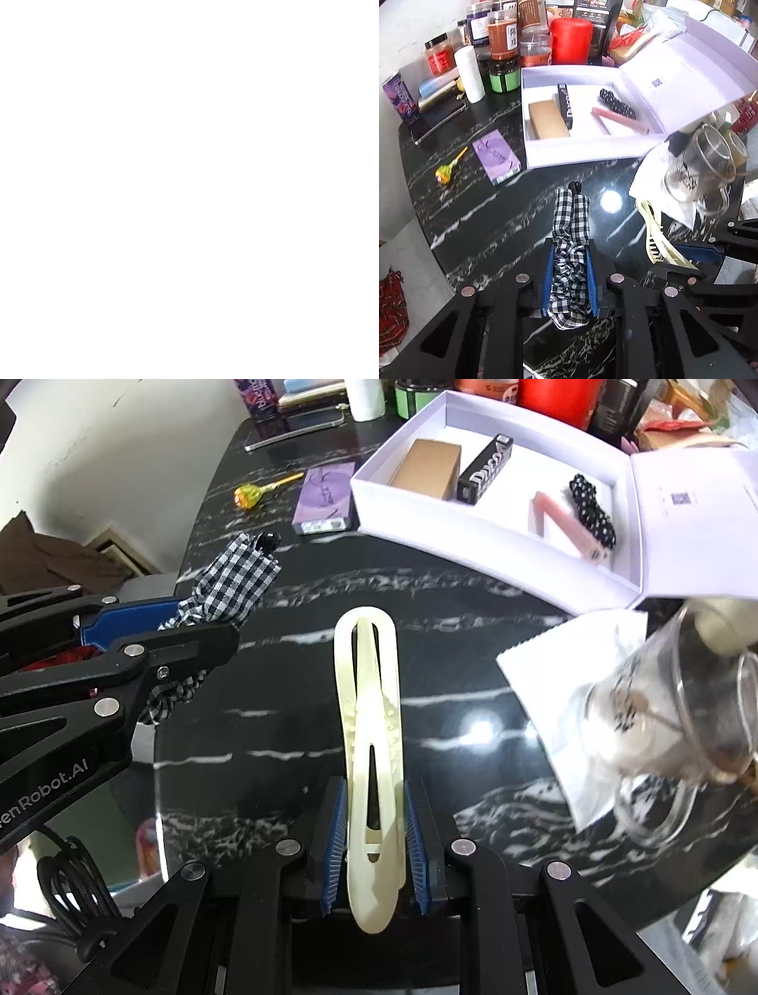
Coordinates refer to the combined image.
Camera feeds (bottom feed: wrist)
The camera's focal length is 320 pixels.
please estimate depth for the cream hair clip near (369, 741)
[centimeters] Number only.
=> 10.9
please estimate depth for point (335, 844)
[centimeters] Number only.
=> 8.1
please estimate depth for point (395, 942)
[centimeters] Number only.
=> 16.1
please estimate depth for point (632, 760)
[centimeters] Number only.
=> 13.0
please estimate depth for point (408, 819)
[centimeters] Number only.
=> 9.5
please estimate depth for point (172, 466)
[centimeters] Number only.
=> 43.5
